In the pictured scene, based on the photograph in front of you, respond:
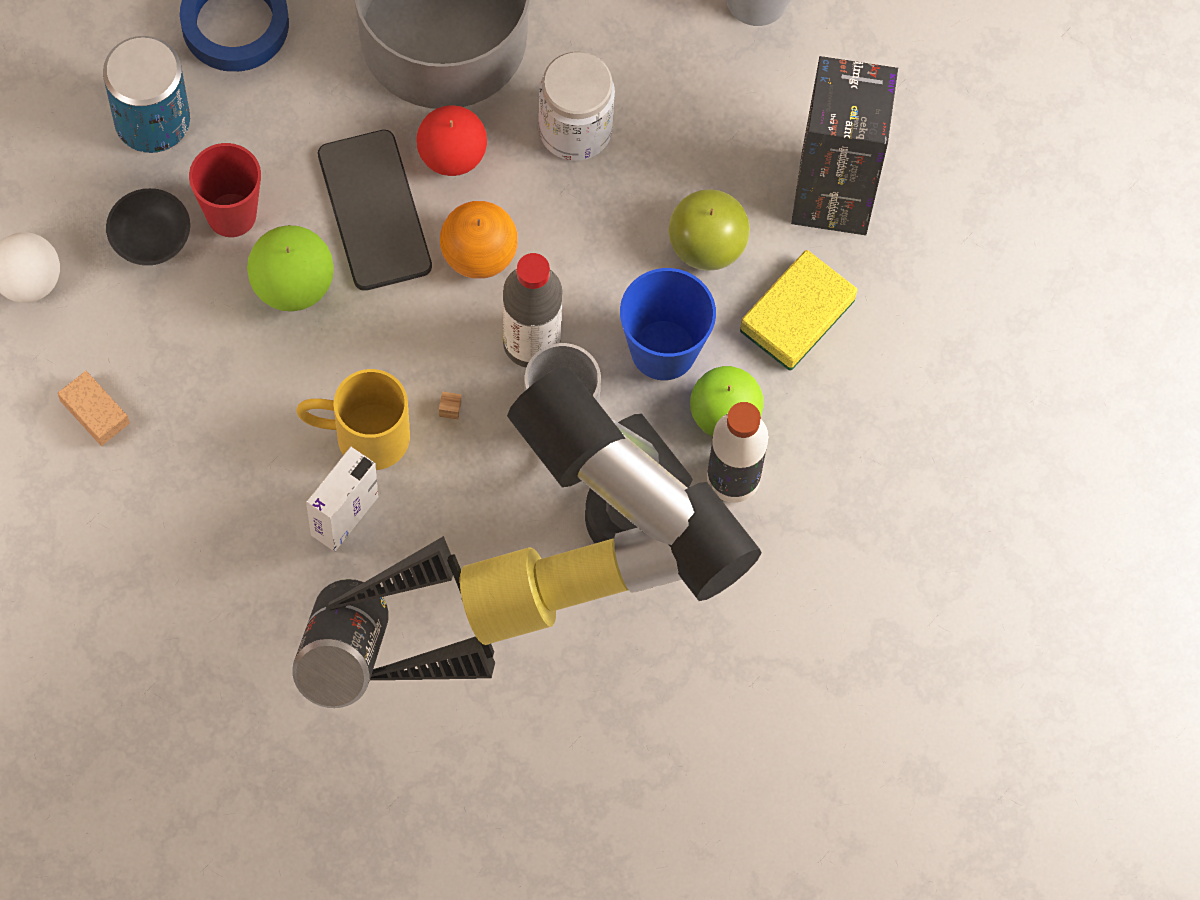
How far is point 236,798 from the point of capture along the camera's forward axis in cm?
316.8

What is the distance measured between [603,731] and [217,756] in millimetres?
352

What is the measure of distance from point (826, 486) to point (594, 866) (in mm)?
428

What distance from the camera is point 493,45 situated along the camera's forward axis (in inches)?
135.68

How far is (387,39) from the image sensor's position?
11.304ft

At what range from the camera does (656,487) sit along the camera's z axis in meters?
2.912

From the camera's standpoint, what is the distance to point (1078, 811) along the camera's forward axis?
3.185 metres

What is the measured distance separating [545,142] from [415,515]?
0.400 m

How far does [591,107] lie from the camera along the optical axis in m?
3.314

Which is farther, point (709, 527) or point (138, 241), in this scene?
point (138, 241)

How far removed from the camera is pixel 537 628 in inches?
116.84

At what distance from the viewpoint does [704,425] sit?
327.0 centimetres

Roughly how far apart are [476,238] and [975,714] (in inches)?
25.40

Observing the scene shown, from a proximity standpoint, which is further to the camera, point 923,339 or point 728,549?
point 923,339

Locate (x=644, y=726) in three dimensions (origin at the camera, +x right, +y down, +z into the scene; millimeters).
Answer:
(41, 253, 3203)

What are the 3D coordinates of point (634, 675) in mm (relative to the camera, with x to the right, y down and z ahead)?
(32, 207, 3220)

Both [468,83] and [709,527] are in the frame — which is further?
[468,83]
